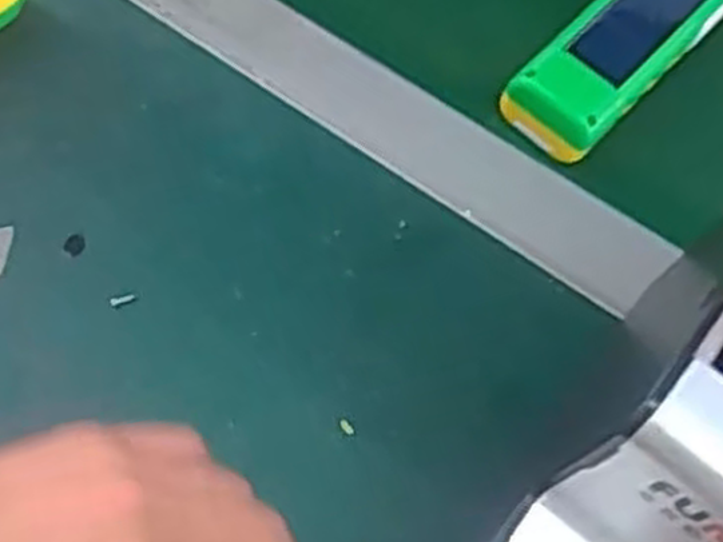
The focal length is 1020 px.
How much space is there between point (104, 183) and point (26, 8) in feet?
0.302

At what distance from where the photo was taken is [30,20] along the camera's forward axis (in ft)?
1.379

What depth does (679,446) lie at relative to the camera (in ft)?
0.804

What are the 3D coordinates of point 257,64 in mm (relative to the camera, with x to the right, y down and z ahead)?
(-45, -89, 432)

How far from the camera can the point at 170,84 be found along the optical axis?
41.9cm

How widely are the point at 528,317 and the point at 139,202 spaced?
0.156 metres

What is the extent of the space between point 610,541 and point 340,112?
21.3cm

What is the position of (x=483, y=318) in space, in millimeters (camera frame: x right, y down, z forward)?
(44, 17, 404)

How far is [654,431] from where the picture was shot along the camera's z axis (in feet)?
0.805

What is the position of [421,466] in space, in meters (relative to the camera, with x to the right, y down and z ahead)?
(0.019, 0.068, 0.374)

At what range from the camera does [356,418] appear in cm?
37.9

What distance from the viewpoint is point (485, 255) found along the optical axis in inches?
16.44

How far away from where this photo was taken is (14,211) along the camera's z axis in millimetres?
384

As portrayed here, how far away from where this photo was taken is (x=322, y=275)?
401 mm

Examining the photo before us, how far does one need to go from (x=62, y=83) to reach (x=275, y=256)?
11.7 cm

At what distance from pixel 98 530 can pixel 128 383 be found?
114 mm

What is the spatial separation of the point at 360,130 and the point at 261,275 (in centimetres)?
7.9

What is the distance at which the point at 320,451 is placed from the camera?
14.66 inches
